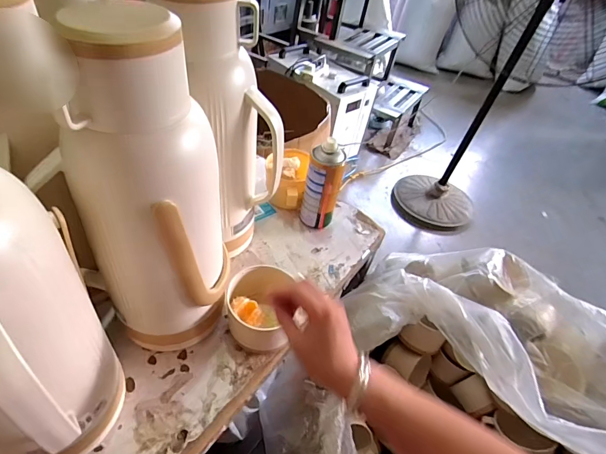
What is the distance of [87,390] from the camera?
0.37m

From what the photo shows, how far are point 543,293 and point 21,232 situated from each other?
34.90 inches

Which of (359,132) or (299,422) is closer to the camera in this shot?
(299,422)

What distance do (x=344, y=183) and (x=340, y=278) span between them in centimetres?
143.9

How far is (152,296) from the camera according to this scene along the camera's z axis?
1.452ft

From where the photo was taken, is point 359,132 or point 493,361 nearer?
point 493,361

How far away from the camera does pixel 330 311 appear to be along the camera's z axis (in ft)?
1.27

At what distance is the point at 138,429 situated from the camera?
1.498ft

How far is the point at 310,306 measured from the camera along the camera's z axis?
0.39 metres

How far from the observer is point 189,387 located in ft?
1.65

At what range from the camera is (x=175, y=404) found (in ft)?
1.59

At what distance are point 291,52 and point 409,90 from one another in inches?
33.97

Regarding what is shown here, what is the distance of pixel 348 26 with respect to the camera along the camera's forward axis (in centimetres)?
237.8

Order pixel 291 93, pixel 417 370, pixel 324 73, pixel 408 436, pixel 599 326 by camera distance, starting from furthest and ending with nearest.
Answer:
pixel 324 73 → pixel 291 93 → pixel 417 370 → pixel 599 326 → pixel 408 436

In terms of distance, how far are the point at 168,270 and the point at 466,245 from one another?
1766 millimetres

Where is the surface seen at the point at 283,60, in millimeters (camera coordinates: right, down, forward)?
(-111, -912, 2054)

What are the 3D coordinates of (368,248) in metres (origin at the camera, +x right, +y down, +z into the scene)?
(0.126, 0.042, 0.740)

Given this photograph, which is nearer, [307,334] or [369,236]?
[307,334]

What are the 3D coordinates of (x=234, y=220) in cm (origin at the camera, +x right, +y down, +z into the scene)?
(-11.2, -1.1, 60.8)

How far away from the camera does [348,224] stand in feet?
2.56

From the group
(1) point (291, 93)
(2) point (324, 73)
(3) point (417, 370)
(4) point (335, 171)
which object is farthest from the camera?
(2) point (324, 73)

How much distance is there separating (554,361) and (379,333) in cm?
33.2

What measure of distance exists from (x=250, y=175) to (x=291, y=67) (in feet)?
5.10
